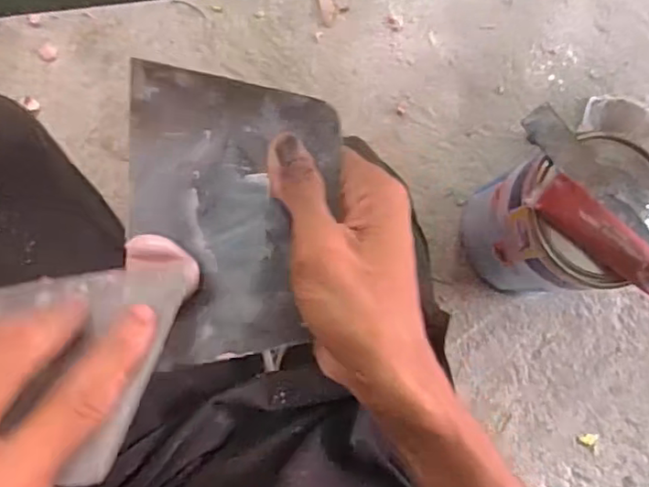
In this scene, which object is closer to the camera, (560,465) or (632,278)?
(632,278)

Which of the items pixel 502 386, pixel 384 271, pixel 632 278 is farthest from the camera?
pixel 502 386

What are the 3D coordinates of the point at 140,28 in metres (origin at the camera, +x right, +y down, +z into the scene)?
(-0.236, -0.277, 0.786)

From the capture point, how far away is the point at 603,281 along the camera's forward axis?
1.952 feet

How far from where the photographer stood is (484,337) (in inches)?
31.59

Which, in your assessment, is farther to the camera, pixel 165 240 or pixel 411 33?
pixel 411 33

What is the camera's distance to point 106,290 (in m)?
0.271

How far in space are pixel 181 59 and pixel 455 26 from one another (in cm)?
38.2

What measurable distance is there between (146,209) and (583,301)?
710mm

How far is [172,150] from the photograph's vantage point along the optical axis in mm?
282

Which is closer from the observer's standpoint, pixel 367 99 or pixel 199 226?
pixel 199 226

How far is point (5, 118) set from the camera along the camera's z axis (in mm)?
469

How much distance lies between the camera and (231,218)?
28.5 centimetres

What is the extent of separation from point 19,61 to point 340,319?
0.690 m

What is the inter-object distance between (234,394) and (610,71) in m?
0.746

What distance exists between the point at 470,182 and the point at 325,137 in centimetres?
56.6

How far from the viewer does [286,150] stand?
28.3 centimetres

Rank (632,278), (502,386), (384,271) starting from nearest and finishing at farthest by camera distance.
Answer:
1. (384,271)
2. (632,278)
3. (502,386)

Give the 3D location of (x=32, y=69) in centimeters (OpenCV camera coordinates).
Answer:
(-36.3, -21.7, 76.8)

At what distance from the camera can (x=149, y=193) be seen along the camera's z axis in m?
0.280

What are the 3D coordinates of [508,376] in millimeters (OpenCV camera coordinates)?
(252, 183, 806)

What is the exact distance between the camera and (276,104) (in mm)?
288

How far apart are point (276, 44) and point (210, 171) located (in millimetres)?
565
